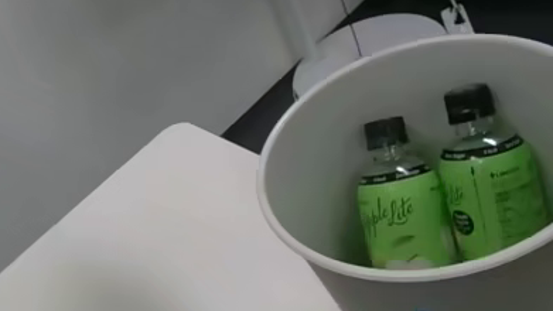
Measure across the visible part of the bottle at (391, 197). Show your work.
Actual span ~ 6.0 cm
Edges: (359, 205), (440, 186)
Span in the image = sqrt((440 - 359)**2 + (205 - 186)**2) = 83 px
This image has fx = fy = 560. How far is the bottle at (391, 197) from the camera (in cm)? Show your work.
Depth = focal length * actual span / span in the image = 560 * 6.0 / 83 = 40.5 cm
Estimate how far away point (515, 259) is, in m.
0.259
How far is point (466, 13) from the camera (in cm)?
200.7
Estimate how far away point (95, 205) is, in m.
0.855
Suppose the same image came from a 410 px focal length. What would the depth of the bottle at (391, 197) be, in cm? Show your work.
Depth = focal length * actual span / span in the image = 410 * 6.0 / 83 = 29.6 cm
